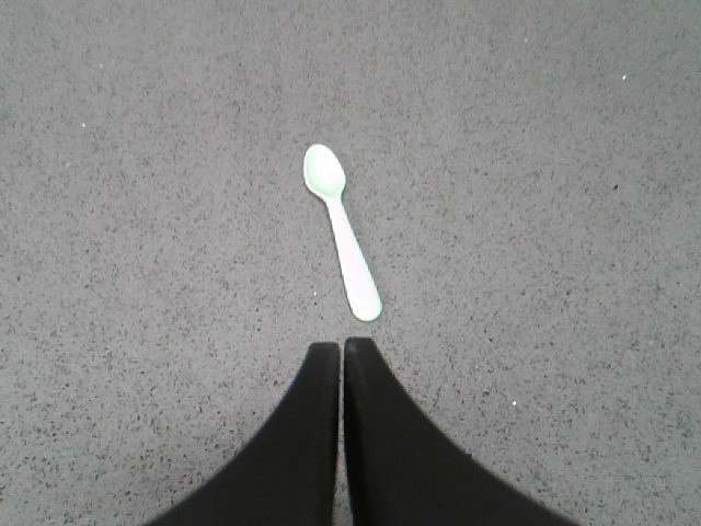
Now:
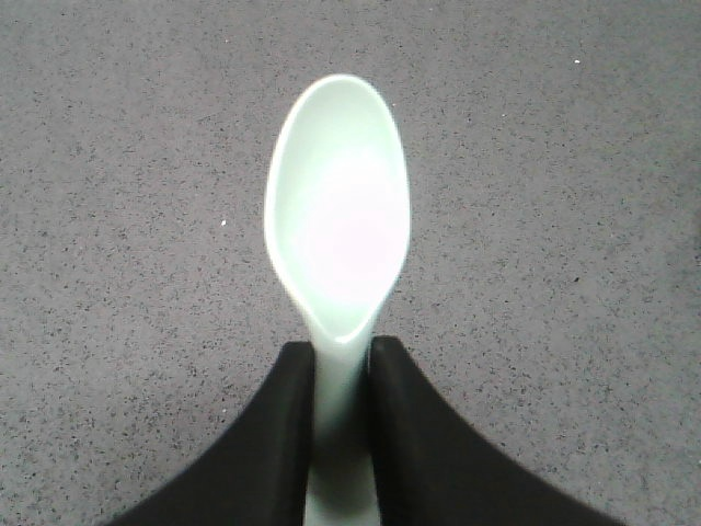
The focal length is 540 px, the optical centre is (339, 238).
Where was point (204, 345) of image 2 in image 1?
[235, 261]
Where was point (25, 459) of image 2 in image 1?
[59, 372]
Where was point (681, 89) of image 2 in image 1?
out of view
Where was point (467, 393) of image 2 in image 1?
[508, 297]
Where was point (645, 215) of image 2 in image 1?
[679, 125]
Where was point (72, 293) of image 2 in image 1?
[100, 217]
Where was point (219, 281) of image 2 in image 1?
[247, 202]
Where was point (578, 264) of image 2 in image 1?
[615, 173]
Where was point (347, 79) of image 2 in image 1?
moved
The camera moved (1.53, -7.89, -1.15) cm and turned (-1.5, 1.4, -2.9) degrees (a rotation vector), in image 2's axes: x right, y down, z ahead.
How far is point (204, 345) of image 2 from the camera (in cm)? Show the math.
Match in image 1: (235, 261)
Lens distortion: small
Without the rotation = (235, 261) rotated by (1.5, -1.4, 2.9) degrees = (221, 241)
Shift in y = 241 − 345 = -104 px
Pixels from centre = 241 − 238 = 3 px
Depth = (focal length × move down − pixels from centre × move ahead) / shift = (540 × (-7.89) − 3 × (-1.15)) / (-104) = (-4260.6 − (-3.45)) / (-104) = -4257.15 / (-104) = 40.9 cm
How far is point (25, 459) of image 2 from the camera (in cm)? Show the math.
Match in image 1: (59, 372)
Lens distortion: small
Without the rotation = (59, 372) rotated by (1.5, -1.4, 2.9) degrees = (38, 344)
Shift in y = 344 − 459 = -115 px
Pixels from centre = 344 − 238 = 106 px
Depth = (focal length × move down − pixels from centre × move ahead) / shift = (540 × (-7.89) − 106 × (-1.15)) / (-115) = (-4260.6 − (-121.9)) / (-115) = -4138.7 / (-115) = 36.0 cm
